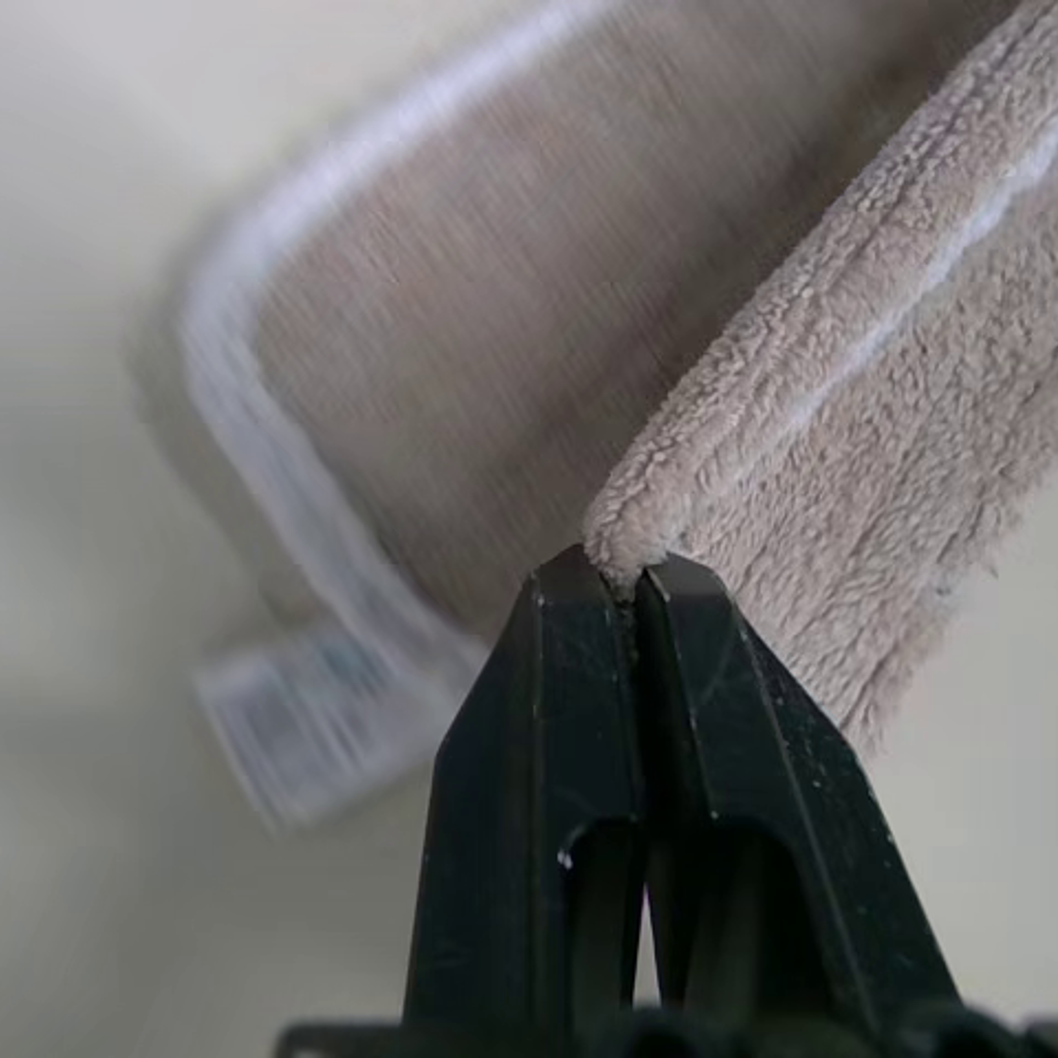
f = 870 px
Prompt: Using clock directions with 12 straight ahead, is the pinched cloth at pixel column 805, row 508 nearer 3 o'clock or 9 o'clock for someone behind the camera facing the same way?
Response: 3 o'clock

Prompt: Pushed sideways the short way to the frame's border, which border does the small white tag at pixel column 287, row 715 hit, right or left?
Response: left

